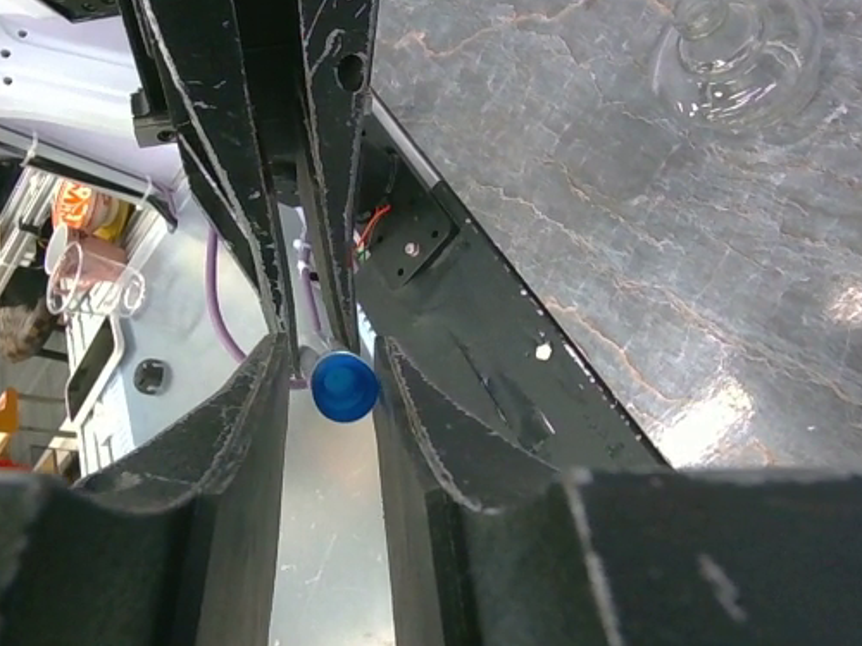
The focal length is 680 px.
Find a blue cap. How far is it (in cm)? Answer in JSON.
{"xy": [345, 383], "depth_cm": 13.2}
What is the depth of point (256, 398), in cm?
10.4
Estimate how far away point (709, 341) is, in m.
0.347
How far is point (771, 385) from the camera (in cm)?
32.1
